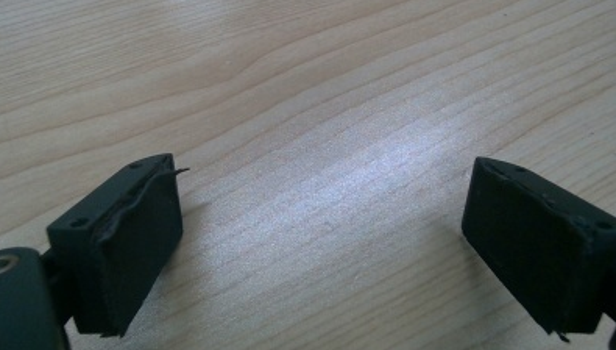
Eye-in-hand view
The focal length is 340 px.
Prompt: Find the depth of pixel (278, 239). [inches]
Response: 3.9

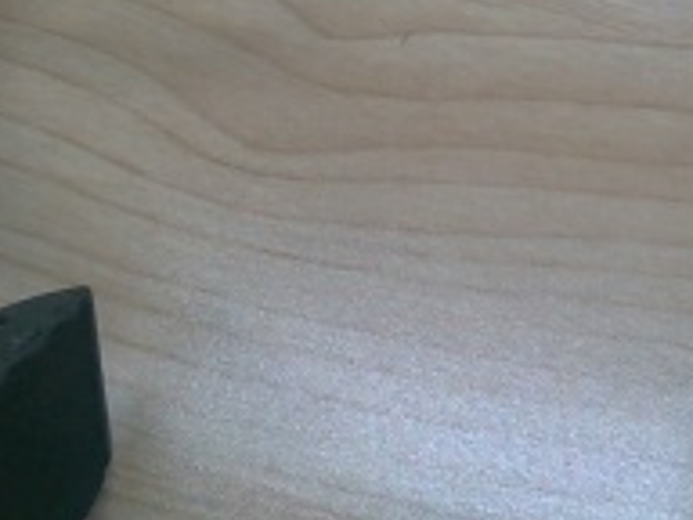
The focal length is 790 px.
Prompt: Find the depth of pixel (243, 471). [inches]
Response: 4.0

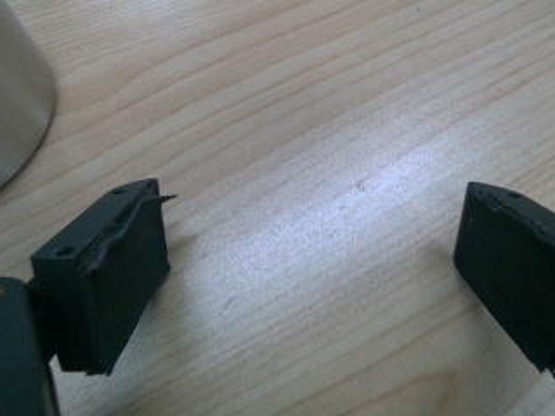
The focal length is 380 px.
Prompt: Find the depth of pixel (398, 293). [inches]
Response: 3.9

